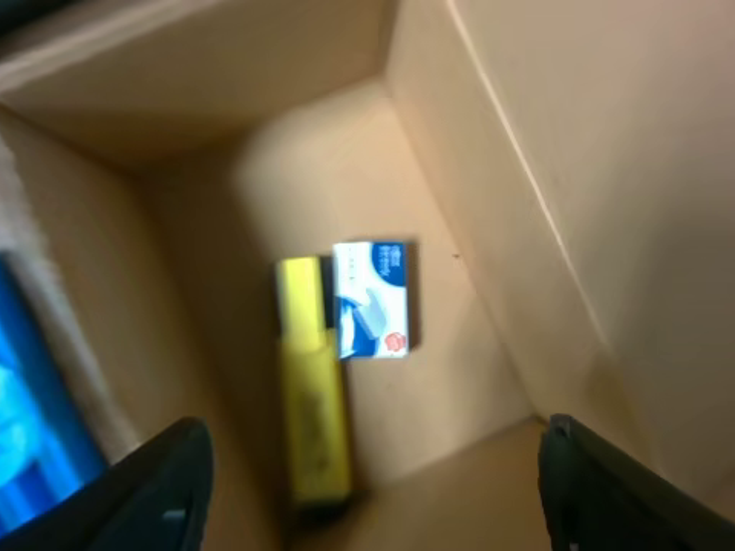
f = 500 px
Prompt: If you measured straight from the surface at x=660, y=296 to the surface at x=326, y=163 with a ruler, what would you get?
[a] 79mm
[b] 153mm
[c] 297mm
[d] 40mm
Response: b

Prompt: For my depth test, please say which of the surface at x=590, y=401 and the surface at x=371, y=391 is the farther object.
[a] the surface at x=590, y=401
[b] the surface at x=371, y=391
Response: b

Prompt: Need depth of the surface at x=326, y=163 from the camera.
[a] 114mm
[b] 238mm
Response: b

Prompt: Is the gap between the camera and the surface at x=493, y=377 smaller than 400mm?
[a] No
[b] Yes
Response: b

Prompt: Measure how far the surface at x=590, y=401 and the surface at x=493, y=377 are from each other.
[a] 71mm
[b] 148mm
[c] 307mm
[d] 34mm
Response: a

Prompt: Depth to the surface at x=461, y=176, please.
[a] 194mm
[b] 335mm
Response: a

